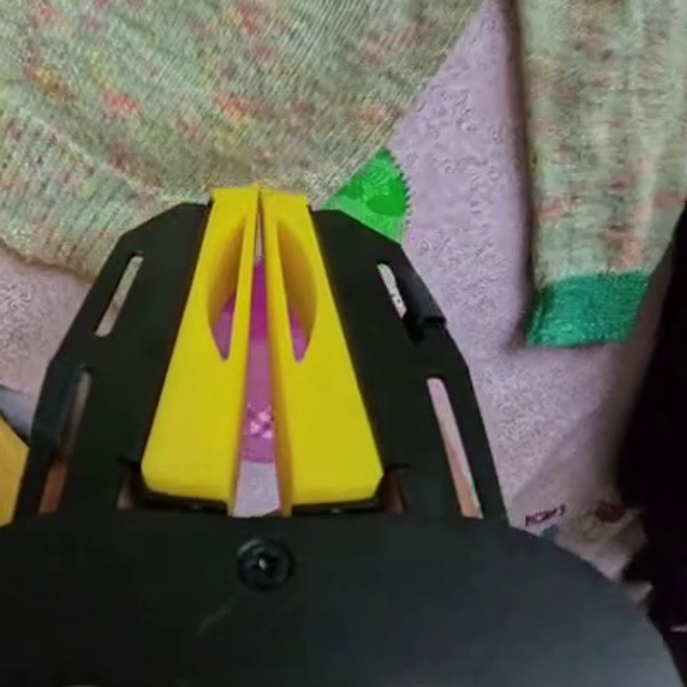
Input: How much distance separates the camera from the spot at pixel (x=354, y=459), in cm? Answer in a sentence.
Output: The spot at pixel (x=354, y=459) sits 7.1 centimeters from the camera.
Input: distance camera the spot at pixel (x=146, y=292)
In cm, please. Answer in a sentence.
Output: The z-distance from the camera to the spot at pixel (x=146, y=292) is 8.3 centimeters.
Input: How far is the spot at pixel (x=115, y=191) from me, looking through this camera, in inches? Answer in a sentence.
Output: Looking through the camera, the spot at pixel (x=115, y=191) is about 6.6 inches away.
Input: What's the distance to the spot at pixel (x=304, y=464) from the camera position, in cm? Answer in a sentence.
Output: In this image, the depth of the spot at pixel (x=304, y=464) is roughly 7.0 centimeters.
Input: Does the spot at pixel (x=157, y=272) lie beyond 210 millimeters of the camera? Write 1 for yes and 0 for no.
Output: 0
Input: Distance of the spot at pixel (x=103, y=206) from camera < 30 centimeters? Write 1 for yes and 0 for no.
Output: 1
